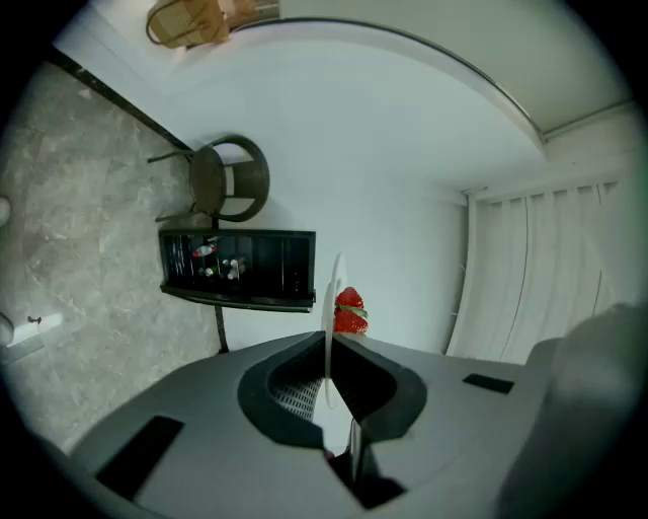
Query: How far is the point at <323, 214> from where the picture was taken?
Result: Approximately 131.0 centimetres.
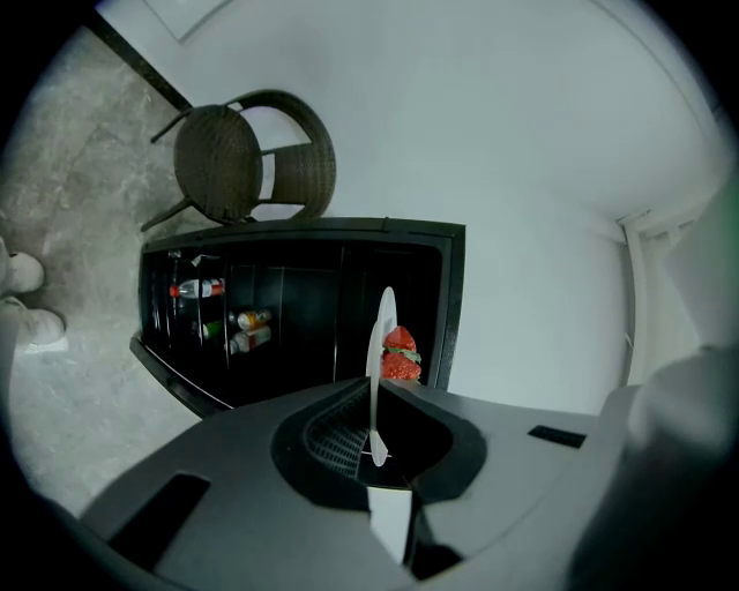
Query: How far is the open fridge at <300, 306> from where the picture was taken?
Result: Approximately 55.4 centimetres.
